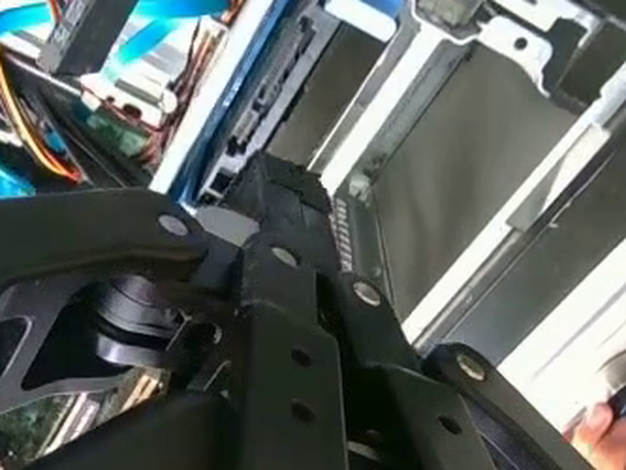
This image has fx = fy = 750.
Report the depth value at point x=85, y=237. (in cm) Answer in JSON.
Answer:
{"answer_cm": 9.7}
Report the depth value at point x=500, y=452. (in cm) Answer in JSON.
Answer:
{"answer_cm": 11.1}
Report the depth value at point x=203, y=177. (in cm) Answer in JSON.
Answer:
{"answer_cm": 20.5}
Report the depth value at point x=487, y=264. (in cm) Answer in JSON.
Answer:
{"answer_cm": 19.8}
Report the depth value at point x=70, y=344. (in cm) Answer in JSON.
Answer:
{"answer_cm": 10.4}
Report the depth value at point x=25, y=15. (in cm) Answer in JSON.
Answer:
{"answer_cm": 21.0}
